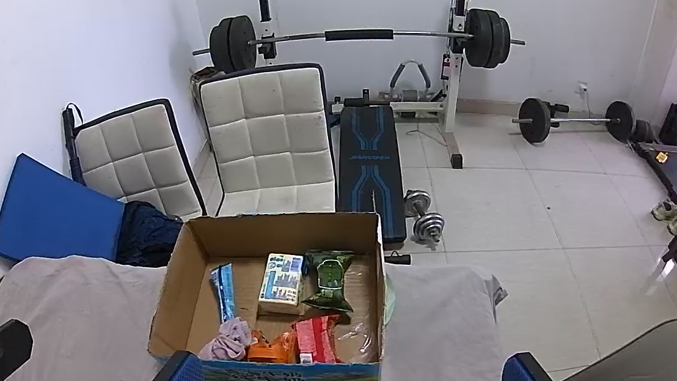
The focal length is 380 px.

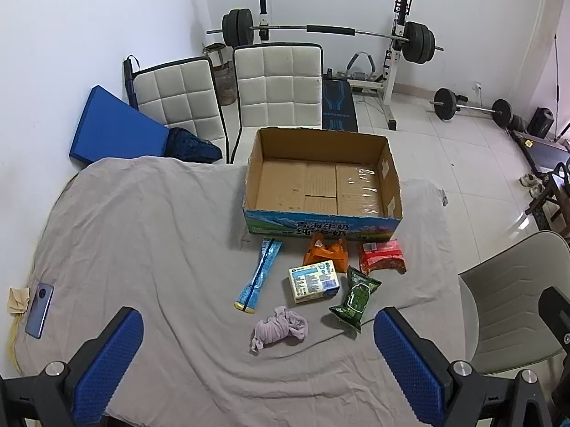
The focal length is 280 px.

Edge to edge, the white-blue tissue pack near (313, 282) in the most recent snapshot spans 9.4 cm.
